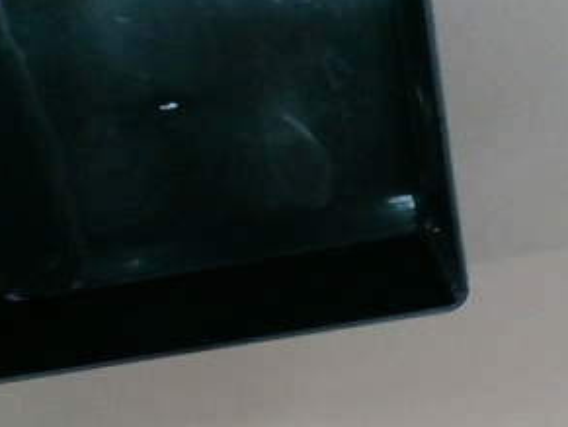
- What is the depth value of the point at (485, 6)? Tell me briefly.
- It's 17.9 inches away.
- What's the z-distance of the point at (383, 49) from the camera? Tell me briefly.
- Maybe 18.5 inches.
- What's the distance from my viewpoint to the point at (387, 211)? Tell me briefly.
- The camera is 19.8 inches from the point at (387, 211).
